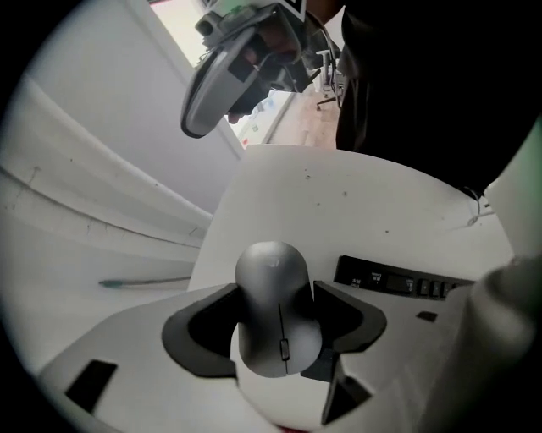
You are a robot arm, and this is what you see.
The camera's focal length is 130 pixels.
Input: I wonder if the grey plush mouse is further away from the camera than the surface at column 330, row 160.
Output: The camera can't see the grey plush mouse from here.
Input: Locate a mouse and estimate the distance from the camera (cm).
Output: column 274, row 296, 9.6cm
Input: How far is the surface at column 249, row 122 located from the surface at column 366, row 254?
Output: Approximately 173.7cm.
